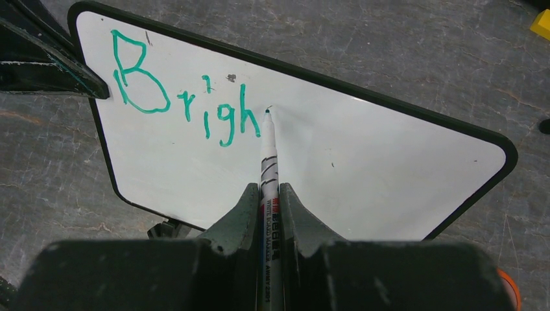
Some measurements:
What's the distance to the spot at <336, 132> from the camera position? Reply in plain English. It's 19cm away.
What distance is the spot at <191, 102> from the camera at? Reply in plain English. About 20cm.
How far away does the spot at <94, 98> sit from the point where this was shot? Reply in plain English. Close to 21cm.
